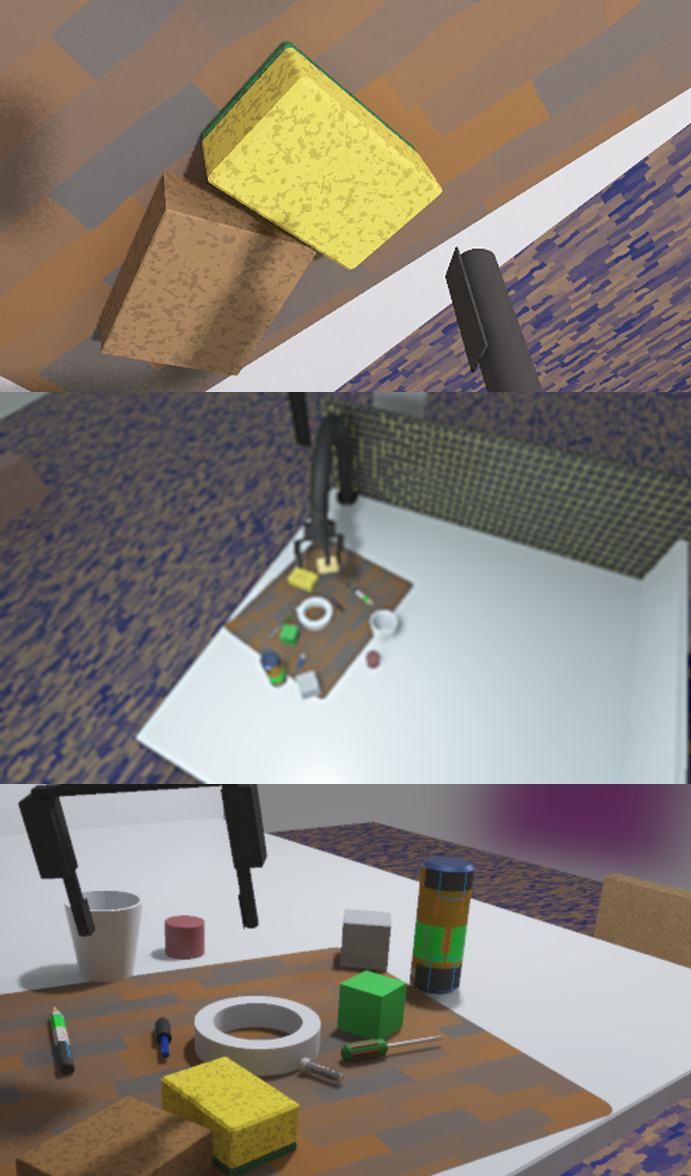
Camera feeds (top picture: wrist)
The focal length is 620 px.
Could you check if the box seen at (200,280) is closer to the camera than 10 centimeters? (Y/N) N.
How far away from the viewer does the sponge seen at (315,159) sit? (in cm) 24.3 centimeters.
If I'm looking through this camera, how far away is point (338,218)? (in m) 0.263 meters.
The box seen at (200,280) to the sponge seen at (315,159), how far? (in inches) 3.2 inches.
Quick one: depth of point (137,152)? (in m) 0.260 meters.
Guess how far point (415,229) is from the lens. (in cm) 33.0 centimeters.
